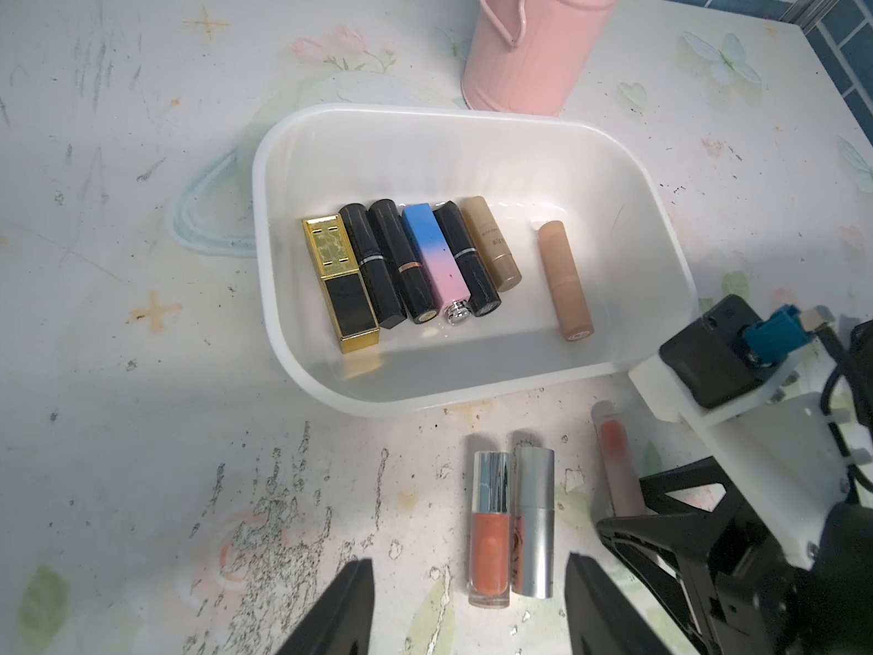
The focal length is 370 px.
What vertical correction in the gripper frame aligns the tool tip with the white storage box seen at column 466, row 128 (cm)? up: 10.1
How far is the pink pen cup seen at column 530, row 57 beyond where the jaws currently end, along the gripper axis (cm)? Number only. 26.2
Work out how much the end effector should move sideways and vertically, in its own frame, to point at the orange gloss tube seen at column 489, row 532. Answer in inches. right: 0.5, then down: 3.4
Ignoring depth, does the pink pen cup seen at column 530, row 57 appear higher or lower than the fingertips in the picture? higher
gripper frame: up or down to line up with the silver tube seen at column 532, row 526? down
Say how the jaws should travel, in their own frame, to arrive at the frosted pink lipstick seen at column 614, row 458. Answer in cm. right: 9.6, then down: 8.0, then forward: 12.7
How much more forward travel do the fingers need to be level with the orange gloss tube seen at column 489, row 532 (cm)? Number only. 7.9
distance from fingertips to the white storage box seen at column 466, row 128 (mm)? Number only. 233
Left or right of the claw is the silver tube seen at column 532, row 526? right
